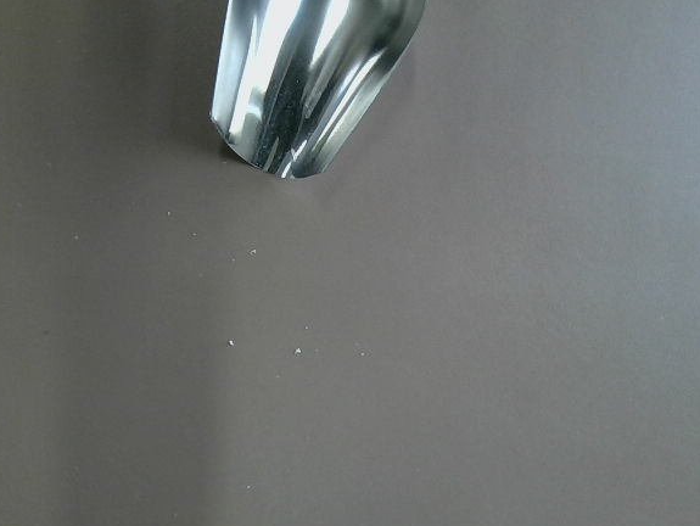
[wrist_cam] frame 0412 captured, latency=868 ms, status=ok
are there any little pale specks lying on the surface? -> yes, there are a few small pale specks scattered on it.
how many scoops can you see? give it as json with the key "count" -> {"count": 1}
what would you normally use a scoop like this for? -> it's normally used to pick up and move loose stuff like grains or powder.
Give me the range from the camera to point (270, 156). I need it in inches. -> about 12.6 inches
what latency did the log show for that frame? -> the log showed a latency of 868 ms.
